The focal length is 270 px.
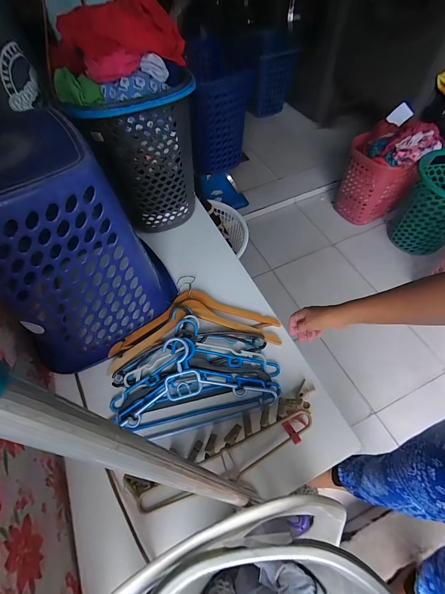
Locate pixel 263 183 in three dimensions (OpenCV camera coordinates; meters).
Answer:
(0.276, -0.768, 1.819)

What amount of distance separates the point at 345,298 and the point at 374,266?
0.245 m

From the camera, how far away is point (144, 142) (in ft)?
2.178

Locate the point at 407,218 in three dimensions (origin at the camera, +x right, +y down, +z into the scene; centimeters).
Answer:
(91.6, -38.8, 133.4)

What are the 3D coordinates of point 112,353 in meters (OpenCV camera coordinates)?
(-0.275, 0.141, 0.674)

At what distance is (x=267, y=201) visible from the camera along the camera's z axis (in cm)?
185.3

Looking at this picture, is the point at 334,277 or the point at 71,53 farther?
the point at 334,277

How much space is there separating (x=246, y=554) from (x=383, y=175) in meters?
1.504

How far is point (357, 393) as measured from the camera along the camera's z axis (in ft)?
3.657

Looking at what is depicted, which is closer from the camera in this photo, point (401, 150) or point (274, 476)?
point (274, 476)

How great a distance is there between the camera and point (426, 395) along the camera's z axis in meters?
1.093

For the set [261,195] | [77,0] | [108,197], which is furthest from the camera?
[261,195]

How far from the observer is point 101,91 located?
0.605 metres

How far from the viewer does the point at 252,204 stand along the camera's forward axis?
182.0cm

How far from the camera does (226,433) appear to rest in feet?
1.953

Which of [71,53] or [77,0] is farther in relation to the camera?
[77,0]

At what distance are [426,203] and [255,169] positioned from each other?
0.989 meters

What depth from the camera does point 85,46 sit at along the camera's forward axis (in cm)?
58.2

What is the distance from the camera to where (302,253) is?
158.9 cm

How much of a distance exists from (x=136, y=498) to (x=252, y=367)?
0.355 meters

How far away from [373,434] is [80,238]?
45.24 inches

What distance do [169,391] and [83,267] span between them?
12.85 inches

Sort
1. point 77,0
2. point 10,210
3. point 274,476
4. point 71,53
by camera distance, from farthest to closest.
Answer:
point 77,0 > point 71,53 > point 274,476 > point 10,210
